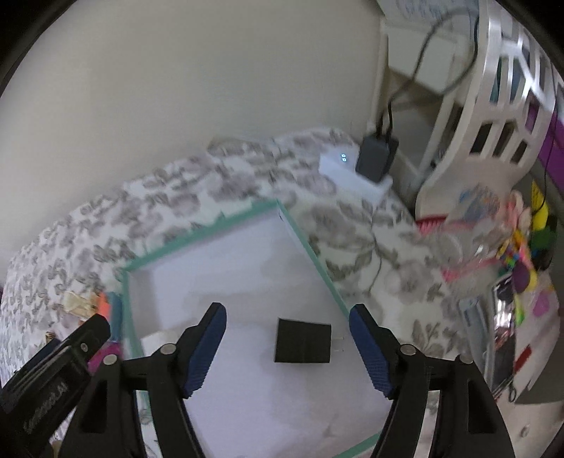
The camera sees pixel (305, 166) at a depth of 35 cm.
As the crow flies, pixel (372, 215) to pixel (224, 350) is 26 cm.
Along the camera's viewing axis, pixel (224, 350) is 21 cm out.
Pixel (372, 215) sits 29 cm from the camera.
Between pixel (464, 229) and pixel (267, 122), the object deeper in the scene is pixel (267, 122).
